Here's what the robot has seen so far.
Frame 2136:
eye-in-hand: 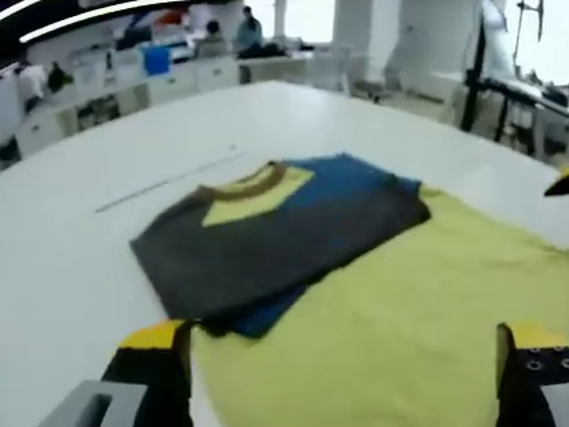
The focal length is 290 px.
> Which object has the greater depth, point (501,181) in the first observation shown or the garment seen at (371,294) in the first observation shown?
point (501,181) in the first observation shown
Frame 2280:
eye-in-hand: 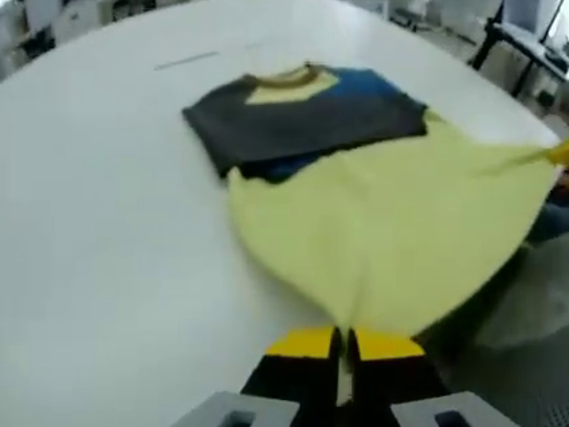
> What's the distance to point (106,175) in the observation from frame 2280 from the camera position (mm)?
289
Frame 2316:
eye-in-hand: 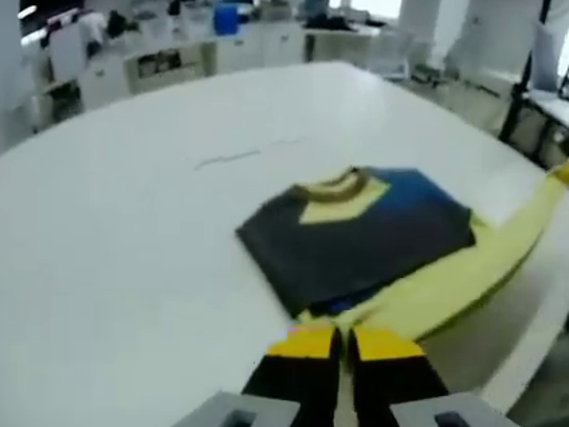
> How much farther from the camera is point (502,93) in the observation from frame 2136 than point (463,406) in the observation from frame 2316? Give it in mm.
494
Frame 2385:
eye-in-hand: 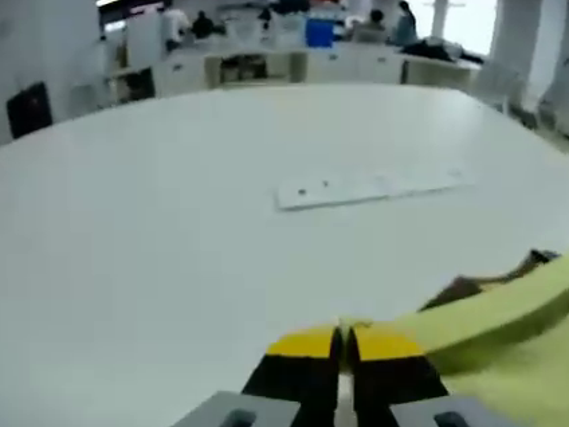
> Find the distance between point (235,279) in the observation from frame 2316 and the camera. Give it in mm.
329
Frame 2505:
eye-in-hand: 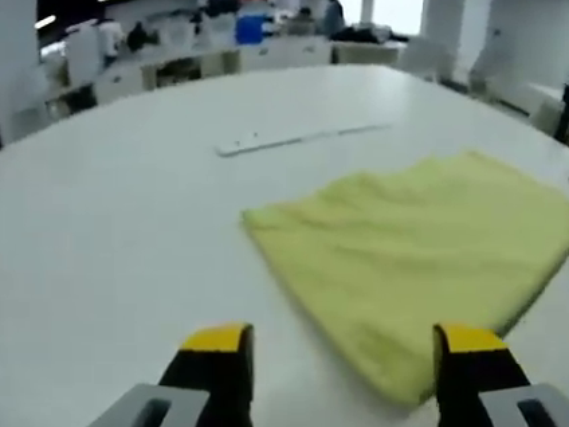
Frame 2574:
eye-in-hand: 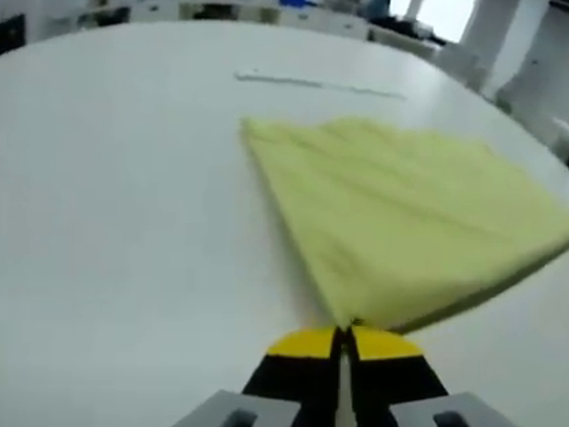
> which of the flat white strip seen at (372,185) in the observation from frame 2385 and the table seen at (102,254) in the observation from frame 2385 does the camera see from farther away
flat white strip
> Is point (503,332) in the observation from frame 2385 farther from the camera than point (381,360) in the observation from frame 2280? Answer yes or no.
yes
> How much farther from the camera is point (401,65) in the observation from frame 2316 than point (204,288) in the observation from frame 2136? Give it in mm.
2079
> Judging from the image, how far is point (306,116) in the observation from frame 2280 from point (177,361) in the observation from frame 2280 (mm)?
307
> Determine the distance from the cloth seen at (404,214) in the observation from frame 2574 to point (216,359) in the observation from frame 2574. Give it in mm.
142
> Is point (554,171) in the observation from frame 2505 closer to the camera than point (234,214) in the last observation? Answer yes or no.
no
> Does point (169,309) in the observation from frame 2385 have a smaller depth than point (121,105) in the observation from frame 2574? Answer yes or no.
yes
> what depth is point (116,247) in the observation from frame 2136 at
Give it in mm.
282
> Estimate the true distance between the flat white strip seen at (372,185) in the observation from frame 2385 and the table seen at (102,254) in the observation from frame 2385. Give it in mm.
320
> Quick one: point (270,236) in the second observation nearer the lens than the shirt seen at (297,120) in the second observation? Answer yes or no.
yes
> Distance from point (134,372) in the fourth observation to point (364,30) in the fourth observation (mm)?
4381
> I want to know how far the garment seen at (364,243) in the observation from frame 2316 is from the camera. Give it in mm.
355
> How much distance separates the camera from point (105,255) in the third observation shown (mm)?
356
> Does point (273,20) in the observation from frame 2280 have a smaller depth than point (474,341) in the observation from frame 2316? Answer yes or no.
no
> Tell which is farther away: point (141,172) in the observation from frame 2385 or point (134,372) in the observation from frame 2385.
point (141,172) in the observation from frame 2385
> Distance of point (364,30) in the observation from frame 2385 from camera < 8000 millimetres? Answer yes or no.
yes
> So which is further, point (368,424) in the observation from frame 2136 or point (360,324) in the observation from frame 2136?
point (360,324) in the observation from frame 2136
